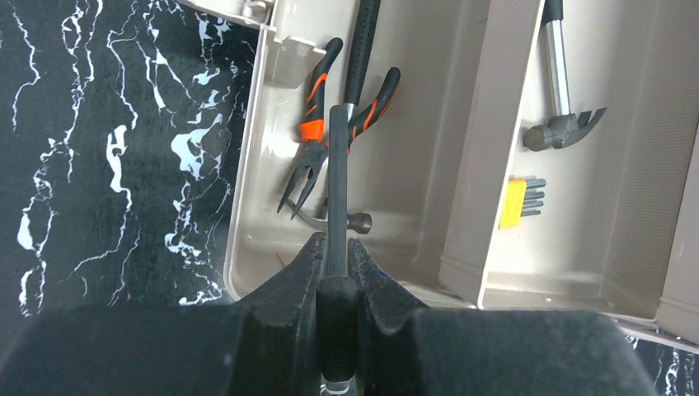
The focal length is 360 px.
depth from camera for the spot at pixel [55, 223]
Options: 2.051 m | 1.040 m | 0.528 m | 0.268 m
0.268 m

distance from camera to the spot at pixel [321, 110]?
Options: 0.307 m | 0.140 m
0.307 m

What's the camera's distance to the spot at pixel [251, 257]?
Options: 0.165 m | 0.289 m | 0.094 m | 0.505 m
0.289 m

